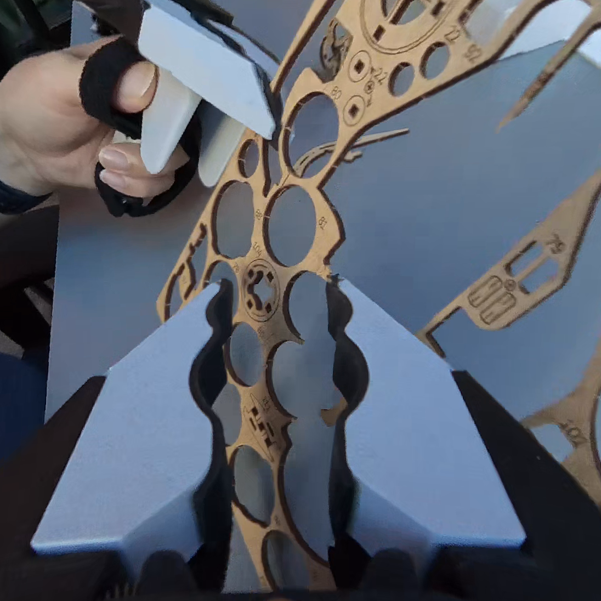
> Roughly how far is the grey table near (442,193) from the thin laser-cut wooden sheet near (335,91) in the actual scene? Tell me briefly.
The distance is about 15.3 cm.
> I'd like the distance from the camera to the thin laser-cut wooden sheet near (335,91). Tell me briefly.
12.8 cm, roughly.
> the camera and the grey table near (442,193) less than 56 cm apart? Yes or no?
yes
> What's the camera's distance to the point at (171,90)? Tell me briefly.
Looks like 17.2 cm.
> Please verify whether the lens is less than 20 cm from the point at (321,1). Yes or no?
yes
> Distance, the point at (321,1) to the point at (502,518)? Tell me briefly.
~14.0 cm
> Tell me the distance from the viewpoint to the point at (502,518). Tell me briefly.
Around 6.5 cm.
